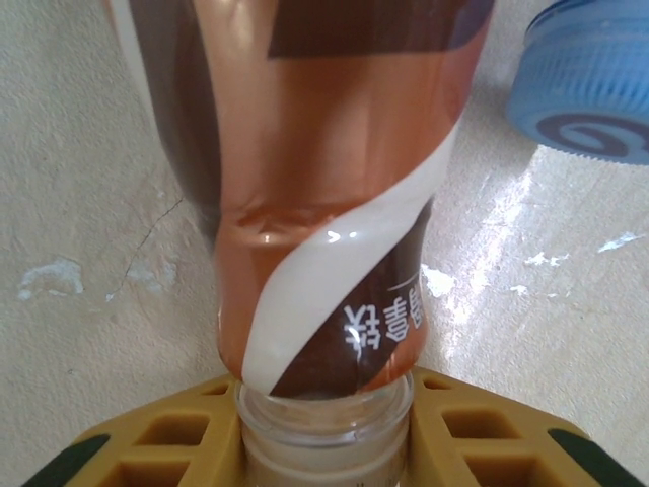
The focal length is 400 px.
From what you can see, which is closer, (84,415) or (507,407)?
(507,407)

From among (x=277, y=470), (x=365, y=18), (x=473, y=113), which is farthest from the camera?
(x=473, y=113)

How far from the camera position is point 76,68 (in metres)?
0.08

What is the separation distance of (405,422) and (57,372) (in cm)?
8.0

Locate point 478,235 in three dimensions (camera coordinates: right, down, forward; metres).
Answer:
(0.036, -0.001, 0.091)

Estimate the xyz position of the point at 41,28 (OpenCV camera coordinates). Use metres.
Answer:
(-0.058, -0.044, 0.081)

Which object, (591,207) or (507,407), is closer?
(507,407)

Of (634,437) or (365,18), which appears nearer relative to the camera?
(365,18)

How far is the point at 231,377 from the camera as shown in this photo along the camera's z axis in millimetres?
86

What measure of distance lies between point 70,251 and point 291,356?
6.0 cm

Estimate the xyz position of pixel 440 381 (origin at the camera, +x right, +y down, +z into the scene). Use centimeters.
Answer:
(2.5, 2.9, 8.0)

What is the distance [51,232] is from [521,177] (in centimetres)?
10.7

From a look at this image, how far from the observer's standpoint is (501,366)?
9.6 cm

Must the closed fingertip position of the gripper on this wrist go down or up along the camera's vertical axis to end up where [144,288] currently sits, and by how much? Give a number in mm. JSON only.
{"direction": "up", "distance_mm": 23}

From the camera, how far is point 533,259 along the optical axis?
9.3 centimetres

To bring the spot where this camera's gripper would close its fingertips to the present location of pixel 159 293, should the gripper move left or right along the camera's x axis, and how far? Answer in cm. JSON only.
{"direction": "left", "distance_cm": 3.8}

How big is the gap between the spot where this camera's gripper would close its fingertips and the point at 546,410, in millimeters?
57

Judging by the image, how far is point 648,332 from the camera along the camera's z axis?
0.316ft

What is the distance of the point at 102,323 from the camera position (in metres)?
0.09

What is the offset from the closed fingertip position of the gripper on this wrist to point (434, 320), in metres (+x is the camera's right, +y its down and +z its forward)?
(0.026, -0.015, 0.000)

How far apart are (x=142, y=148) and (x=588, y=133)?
8.6 cm

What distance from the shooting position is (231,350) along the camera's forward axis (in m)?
0.07

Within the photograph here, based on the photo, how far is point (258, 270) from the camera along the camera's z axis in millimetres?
59

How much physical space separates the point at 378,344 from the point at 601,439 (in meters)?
0.08

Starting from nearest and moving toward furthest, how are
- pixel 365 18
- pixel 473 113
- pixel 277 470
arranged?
pixel 365 18
pixel 277 470
pixel 473 113

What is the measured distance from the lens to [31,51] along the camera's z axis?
0.08 meters
